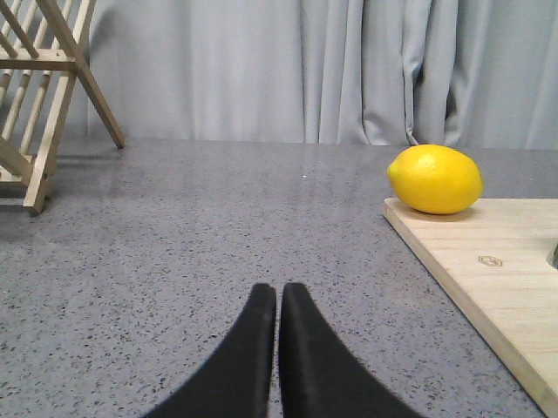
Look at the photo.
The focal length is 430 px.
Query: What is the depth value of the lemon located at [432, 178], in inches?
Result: Approx. 15.0 inches.
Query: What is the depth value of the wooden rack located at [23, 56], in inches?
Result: Approx. 18.9 inches.
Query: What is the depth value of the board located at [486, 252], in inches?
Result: Approx. 13.6 inches.
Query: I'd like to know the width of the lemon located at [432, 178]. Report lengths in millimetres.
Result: Approx. 81 millimetres.
